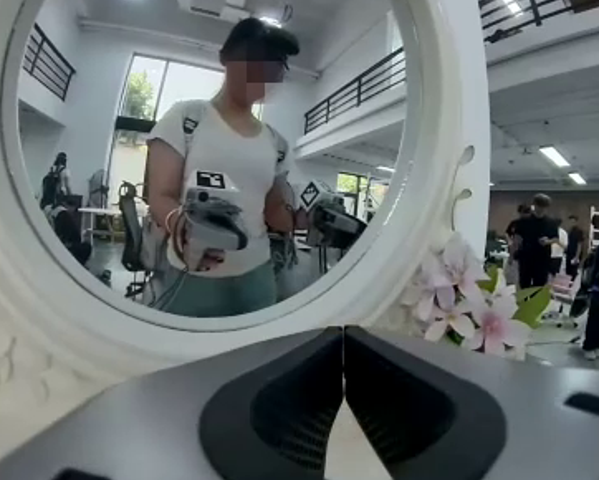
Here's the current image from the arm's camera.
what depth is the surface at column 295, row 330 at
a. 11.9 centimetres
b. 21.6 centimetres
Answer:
b. 21.6 centimetres
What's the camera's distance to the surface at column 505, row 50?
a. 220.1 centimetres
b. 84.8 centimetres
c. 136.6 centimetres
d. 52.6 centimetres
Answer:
c. 136.6 centimetres
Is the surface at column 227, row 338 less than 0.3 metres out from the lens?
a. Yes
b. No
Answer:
a. Yes
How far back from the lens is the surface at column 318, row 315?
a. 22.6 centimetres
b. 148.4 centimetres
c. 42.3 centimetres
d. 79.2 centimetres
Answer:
a. 22.6 centimetres
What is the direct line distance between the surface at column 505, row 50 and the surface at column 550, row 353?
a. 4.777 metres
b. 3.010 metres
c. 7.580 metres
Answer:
b. 3.010 metres
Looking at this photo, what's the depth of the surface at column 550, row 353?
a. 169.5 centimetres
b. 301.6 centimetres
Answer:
a. 169.5 centimetres
